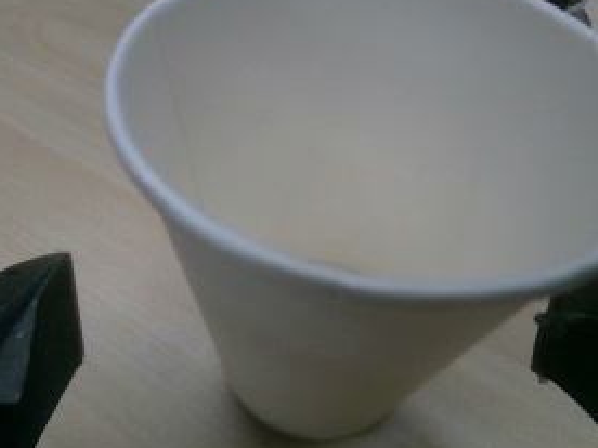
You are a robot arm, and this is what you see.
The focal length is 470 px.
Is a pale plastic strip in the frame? No.
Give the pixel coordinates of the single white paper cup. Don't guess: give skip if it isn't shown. (369, 224)
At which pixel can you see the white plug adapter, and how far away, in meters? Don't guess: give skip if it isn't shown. skip
